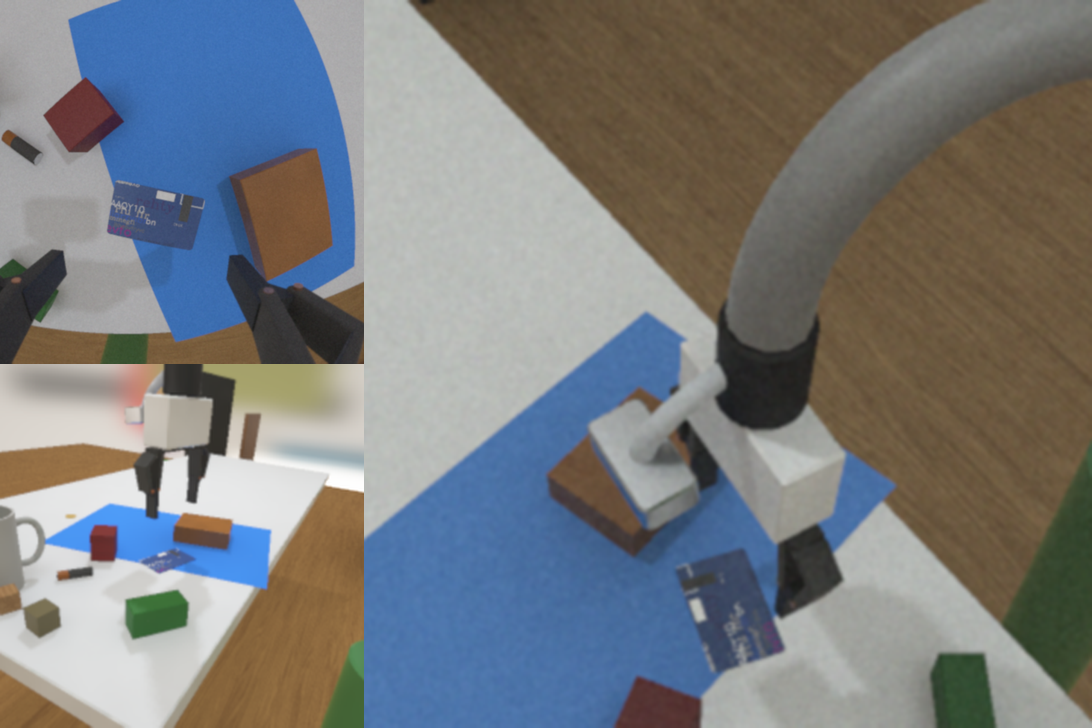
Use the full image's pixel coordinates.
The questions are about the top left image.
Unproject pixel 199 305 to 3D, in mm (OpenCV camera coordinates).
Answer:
(22, 139, 231)

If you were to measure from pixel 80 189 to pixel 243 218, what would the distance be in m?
0.159

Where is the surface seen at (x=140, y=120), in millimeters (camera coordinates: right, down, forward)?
(-37, -56, 202)

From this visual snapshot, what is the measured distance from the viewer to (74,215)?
207 millimetres

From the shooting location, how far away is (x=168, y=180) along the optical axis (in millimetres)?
210

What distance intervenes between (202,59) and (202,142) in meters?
0.082

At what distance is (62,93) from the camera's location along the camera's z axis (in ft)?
0.628

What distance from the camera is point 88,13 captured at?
0.182 meters

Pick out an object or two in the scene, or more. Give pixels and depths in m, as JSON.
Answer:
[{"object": "block", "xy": [83, 118], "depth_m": 0.153}, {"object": "box", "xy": [284, 210], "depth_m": 0.189}, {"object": "battery", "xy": [22, 147], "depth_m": 0.181}, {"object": "card", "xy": [155, 215], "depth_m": 0.213}]

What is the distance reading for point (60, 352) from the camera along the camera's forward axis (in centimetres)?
98.1

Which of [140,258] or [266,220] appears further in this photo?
[140,258]

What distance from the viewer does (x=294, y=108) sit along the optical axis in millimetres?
213

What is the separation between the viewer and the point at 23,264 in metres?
0.208

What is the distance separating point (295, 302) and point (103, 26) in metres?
0.266

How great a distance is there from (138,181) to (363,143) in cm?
27.8

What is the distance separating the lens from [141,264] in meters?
0.219
